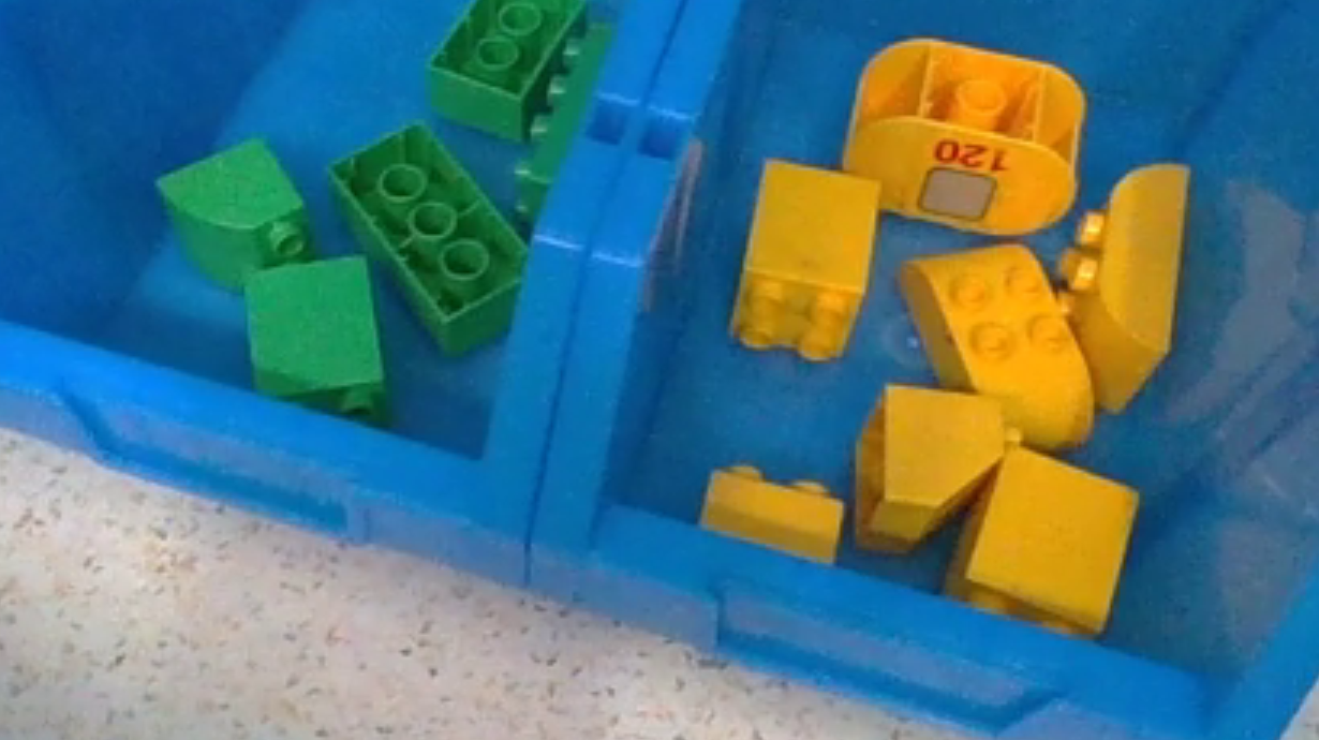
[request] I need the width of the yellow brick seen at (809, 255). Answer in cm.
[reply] Approx. 3.1cm.
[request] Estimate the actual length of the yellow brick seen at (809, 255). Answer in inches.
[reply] Approx. 1.9in.
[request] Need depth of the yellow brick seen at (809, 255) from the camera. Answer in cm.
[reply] Approx. 32.8cm.
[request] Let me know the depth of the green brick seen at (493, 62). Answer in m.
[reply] Approx. 0.381m.
